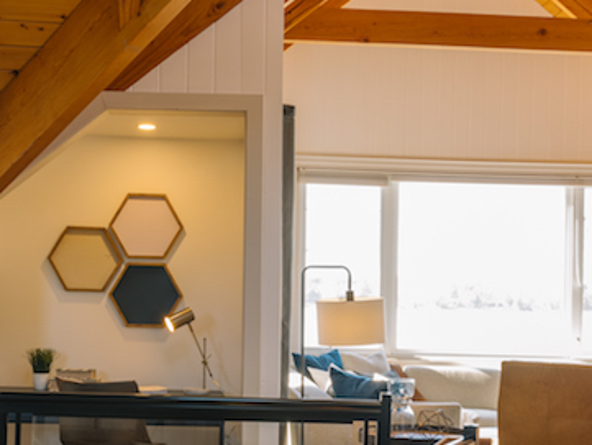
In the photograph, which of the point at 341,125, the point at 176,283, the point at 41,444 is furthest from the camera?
the point at 341,125

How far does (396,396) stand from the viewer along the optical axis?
20.1ft

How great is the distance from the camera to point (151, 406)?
2.76m

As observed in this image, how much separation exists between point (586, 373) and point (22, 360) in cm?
358

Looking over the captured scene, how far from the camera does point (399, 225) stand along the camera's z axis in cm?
849

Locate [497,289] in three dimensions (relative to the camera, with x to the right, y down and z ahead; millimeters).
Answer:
(1647, 558, 8579)

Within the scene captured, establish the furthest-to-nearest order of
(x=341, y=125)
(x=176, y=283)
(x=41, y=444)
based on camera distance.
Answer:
(x=341, y=125)
(x=176, y=283)
(x=41, y=444)

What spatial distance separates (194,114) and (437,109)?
3.77 meters

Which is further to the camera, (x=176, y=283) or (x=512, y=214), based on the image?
(x=512, y=214)

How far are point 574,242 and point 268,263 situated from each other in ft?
14.8

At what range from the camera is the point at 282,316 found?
5011mm

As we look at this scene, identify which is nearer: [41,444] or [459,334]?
[41,444]

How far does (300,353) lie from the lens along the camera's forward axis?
6606mm

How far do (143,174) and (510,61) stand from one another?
3.52 meters

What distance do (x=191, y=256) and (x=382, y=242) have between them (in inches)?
93.9

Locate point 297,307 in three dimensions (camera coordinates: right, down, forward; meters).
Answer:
(0.01, 0.68, 8.21)

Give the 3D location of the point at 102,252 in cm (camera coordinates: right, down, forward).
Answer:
(-119, 19, 640)

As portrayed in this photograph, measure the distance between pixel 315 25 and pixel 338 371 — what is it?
247 centimetres

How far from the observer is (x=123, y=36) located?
3.58 meters

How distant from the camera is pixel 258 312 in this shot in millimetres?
4718

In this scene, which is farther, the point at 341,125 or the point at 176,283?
the point at 341,125

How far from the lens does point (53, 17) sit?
3.80 m

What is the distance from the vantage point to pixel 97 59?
364 cm
